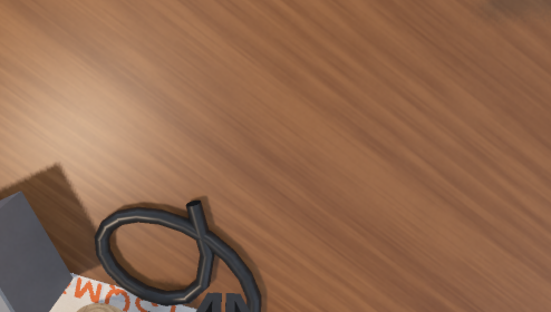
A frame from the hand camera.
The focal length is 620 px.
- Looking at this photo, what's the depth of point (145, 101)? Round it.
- Somewhere near 0.26 metres.
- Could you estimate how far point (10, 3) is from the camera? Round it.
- It's roughly 0.25 metres from the lens.
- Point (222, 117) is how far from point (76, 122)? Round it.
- Best guess: 0.06 metres.
